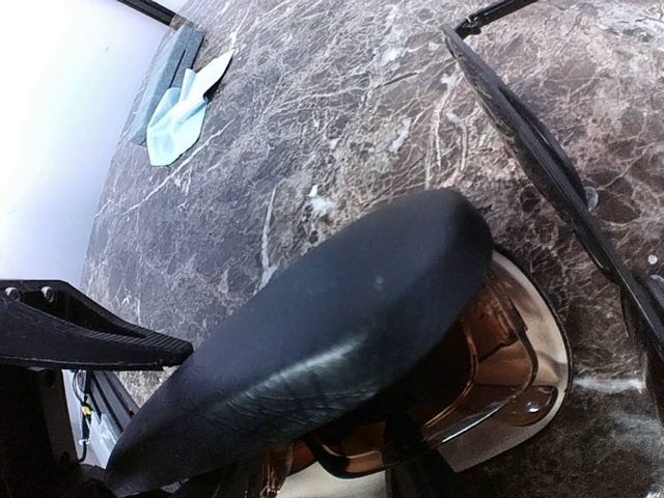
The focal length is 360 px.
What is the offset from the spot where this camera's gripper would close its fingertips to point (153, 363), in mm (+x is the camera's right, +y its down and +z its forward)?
(-53, -17, 4)

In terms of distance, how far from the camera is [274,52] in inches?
9.20

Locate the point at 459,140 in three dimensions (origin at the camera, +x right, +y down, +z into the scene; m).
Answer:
(0.049, -0.039, 0.117)

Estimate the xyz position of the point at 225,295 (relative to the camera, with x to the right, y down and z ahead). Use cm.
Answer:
(-5.5, 2.6, 19.6)

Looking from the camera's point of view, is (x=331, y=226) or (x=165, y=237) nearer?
(x=331, y=226)

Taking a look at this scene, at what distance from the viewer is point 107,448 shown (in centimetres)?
29.9

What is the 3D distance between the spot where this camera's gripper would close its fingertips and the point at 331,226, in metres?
0.08

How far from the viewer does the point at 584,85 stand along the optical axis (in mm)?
86

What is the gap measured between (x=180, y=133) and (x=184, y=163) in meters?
0.04

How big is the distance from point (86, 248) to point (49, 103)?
1.082ft

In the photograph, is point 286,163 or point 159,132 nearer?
point 286,163

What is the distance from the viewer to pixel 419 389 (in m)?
0.08

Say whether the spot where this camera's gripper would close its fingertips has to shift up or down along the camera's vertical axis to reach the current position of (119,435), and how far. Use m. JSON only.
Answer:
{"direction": "down", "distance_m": 0.133}

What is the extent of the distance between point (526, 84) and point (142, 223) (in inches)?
14.26

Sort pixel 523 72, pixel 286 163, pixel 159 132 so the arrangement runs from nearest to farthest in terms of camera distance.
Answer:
pixel 523 72 < pixel 286 163 < pixel 159 132

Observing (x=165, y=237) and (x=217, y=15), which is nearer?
(x=165, y=237)

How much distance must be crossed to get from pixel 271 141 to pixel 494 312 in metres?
0.17

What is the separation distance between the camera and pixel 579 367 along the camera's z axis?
0.07 meters

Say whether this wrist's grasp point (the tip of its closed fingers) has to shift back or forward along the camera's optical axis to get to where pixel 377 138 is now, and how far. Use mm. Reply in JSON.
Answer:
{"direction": "forward", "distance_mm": 51}

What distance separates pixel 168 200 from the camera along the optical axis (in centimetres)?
30.2

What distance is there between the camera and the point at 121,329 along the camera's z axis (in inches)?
4.59

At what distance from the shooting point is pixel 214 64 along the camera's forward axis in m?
0.32

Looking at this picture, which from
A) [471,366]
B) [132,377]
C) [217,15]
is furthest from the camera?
[217,15]

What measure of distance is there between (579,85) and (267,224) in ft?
0.51

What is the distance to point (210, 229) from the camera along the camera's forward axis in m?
0.23

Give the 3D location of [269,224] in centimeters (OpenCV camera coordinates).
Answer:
(-2.7, -1.3, 18.2)

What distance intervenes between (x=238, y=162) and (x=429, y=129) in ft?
0.45
